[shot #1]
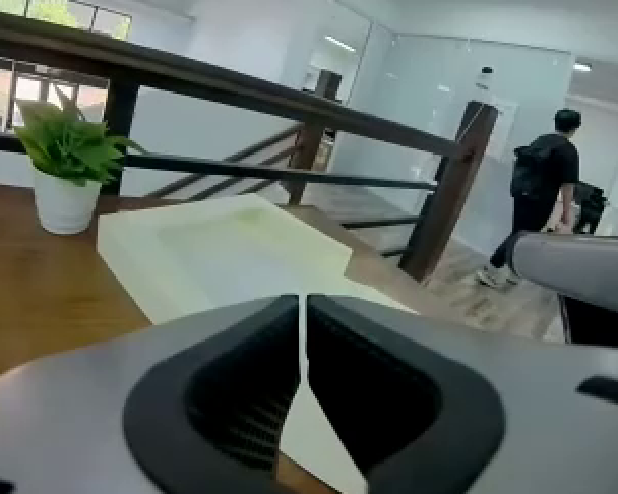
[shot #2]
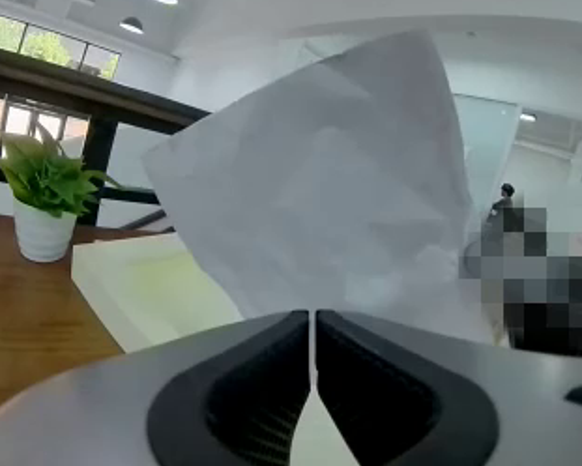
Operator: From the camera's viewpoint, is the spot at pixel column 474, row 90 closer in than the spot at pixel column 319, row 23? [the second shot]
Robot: no
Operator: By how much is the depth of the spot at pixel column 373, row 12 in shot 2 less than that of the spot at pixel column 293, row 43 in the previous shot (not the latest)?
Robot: 43.0 inches
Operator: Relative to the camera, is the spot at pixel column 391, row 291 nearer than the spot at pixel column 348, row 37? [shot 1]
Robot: yes
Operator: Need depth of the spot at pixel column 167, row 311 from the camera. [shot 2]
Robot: 15.9 inches
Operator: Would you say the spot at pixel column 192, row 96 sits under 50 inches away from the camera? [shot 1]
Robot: yes
